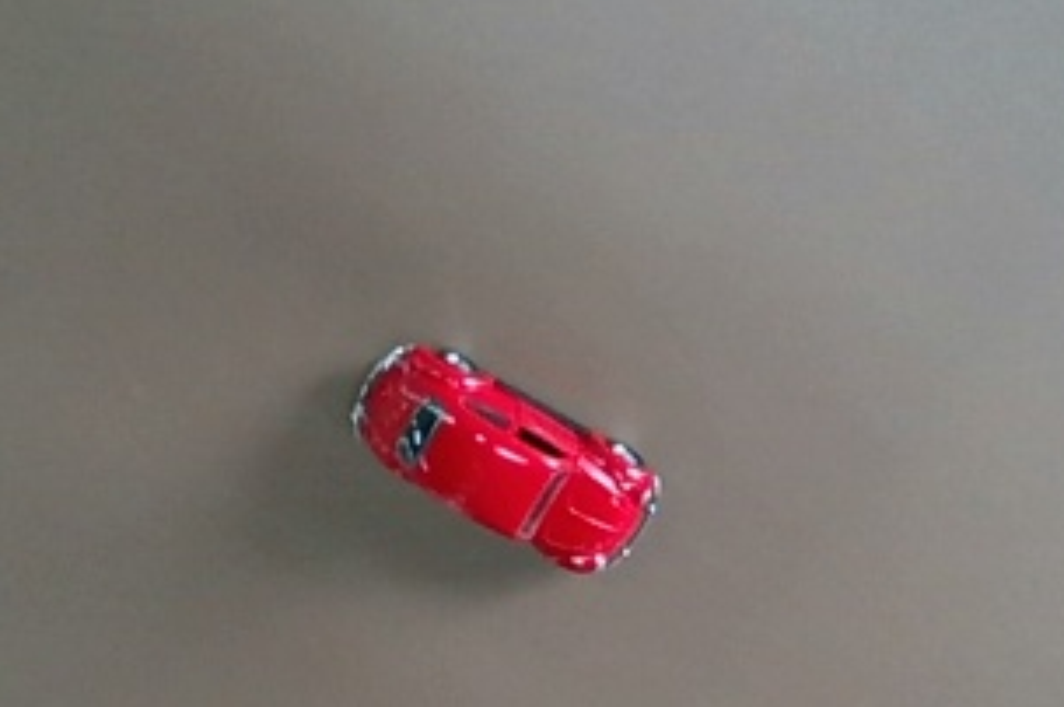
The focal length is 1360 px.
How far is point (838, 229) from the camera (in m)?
0.471
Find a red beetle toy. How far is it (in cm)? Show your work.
Position in the image: (526, 470)
Edge pixels: (365, 380), (637, 530)
Size in pixels = √((637 − 365)² + (530 − 380)²) = 311 px
Real size ≈ 10.9 cm
Depth = focal length × real size ÷ size in pixels = 1360 × 10.9 ÷ 311 = 47.7 cm
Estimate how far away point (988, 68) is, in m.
0.455
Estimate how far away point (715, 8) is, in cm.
45.2
